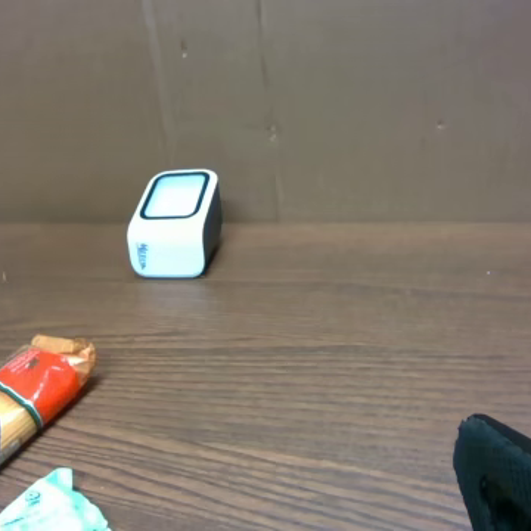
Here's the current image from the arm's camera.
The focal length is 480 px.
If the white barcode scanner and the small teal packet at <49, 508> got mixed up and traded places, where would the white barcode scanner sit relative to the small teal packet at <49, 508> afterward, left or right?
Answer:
left
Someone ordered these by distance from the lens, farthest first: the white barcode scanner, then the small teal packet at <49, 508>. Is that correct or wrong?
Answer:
correct
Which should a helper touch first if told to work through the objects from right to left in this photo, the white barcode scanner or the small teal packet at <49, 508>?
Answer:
the white barcode scanner
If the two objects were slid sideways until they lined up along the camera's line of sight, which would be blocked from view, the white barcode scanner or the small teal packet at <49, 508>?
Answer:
the white barcode scanner
